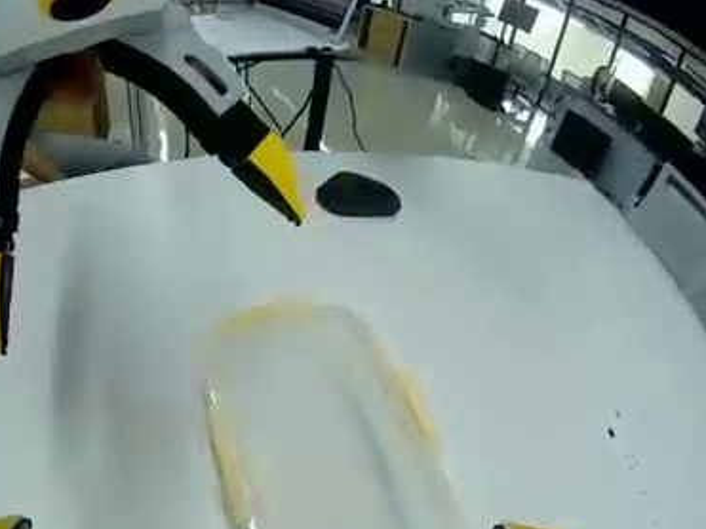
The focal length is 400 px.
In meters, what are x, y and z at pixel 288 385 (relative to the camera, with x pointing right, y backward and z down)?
(-0.047, -0.289, 0.091)

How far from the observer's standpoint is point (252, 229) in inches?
16.36

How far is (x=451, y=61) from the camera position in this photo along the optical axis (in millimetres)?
4324

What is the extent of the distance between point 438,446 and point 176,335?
0.747 ft

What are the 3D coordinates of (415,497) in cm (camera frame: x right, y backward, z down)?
(5.3, -25.0, 16.0)

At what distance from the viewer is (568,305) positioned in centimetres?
47.6

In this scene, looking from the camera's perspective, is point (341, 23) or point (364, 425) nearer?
point (364, 425)

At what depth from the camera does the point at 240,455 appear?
9.41 inches

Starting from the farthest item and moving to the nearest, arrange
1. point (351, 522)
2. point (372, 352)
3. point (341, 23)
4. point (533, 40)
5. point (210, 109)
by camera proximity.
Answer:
point (533, 40) → point (341, 23) → point (372, 352) → point (351, 522) → point (210, 109)

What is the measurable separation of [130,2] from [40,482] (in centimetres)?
28.6

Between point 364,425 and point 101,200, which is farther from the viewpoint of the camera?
point 101,200

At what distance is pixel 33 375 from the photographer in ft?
0.752

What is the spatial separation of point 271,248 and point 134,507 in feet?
0.901

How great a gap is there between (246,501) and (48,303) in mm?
249

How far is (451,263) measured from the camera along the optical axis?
460 mm

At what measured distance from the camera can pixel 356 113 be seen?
9.124ft

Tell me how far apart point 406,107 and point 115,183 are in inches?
122.96

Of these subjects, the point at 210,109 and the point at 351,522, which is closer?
the point at 210,109

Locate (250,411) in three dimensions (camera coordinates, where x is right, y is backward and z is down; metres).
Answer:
(-0.071, -0.265, 0.105)

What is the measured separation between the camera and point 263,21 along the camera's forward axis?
0.634 meters

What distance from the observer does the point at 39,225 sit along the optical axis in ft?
1.150

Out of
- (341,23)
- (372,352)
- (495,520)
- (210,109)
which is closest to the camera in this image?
(210,109)
